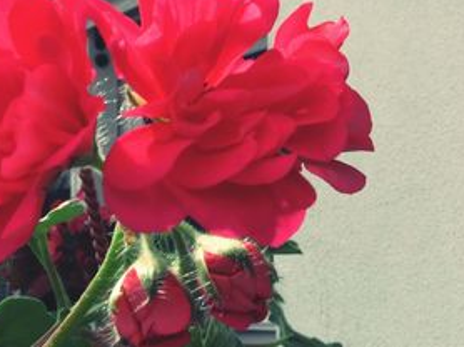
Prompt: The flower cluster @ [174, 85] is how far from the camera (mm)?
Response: 245 mm or so.

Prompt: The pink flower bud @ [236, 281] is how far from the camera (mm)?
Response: 267 mm or so.

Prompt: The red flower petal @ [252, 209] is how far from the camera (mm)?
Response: 237 mm or so.

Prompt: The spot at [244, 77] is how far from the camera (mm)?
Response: 250 mm or so.

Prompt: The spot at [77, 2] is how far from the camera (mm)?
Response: 249 mm or so.

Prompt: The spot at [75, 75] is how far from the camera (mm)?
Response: 243 mm or so.

